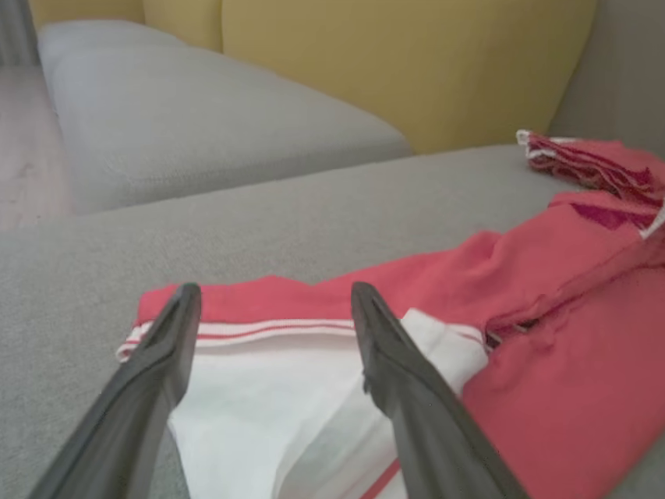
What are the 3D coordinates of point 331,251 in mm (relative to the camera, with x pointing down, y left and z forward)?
(1, 1, 280)

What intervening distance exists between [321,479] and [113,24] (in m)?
2.31

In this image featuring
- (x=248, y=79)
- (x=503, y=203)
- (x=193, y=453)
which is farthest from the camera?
(x=248, y=79)

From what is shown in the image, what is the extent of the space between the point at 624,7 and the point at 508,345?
831mm

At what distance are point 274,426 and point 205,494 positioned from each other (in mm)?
35

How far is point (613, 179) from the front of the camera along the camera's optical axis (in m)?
0.43

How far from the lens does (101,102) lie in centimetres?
66.2

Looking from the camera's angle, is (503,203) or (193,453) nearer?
(193,453)

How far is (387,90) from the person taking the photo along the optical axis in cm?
80.9

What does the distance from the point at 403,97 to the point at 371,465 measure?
0.75 metres

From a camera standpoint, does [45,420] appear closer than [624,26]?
Yes

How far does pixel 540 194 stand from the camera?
0.42m

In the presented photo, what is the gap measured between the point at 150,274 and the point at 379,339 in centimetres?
19.8

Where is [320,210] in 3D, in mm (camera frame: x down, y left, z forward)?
(-35, 12, 338)

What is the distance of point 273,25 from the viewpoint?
3.609ft

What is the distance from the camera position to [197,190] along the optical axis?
0.50 m

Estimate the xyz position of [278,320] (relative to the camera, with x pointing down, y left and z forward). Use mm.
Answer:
(35, 27, 186)

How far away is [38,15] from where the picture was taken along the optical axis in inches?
75.03

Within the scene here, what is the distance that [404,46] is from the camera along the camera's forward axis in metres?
0.76

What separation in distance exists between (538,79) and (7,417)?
0.87 metres

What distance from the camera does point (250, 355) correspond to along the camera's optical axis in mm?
169

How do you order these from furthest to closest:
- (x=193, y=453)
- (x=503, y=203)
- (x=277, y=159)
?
(x=277, y=159) → (x=503, y=203) → (x=193, y=453)
